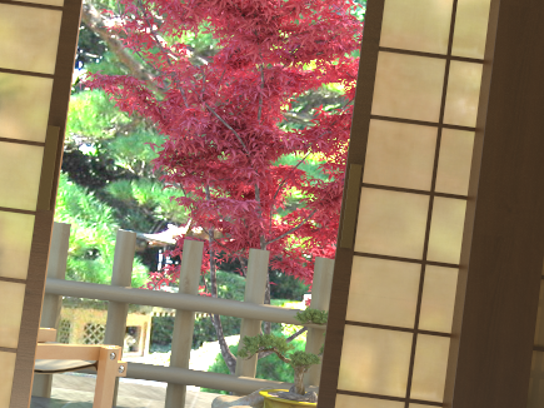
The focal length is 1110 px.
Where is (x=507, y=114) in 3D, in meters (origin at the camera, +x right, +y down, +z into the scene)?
(0.81, -0.31, 3.82)

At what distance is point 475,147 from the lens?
3952 millimetres

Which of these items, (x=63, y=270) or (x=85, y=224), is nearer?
(x=63, y=270)

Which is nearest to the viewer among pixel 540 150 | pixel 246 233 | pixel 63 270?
pixel 540 150

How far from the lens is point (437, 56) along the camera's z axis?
13.2 feet

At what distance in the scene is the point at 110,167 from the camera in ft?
32.9

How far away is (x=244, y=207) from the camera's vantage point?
6486 millimetres

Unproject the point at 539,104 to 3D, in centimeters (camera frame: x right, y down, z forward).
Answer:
(92, -34, 383)

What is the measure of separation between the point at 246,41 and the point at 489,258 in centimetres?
316

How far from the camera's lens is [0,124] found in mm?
4027

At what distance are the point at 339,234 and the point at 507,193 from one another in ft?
2.01

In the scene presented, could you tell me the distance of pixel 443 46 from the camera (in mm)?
4037

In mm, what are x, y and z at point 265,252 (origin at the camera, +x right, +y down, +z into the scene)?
(-37, 287, 6615)

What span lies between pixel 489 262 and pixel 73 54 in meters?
1.66

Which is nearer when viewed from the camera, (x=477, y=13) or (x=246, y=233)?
(x=477, y=13)

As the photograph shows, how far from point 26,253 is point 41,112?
0.52 m

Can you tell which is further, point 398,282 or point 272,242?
point 272,242

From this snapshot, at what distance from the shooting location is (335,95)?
33.7ft

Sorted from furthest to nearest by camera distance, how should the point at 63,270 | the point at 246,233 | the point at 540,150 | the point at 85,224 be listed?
the point at 85,224 > the point at 246,233 > the point at 63,270 > the point at 540,150

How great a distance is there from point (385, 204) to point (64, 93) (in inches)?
48.5

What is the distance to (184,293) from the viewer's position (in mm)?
6571

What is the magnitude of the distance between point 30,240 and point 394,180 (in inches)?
52.6

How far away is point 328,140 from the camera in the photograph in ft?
23.0
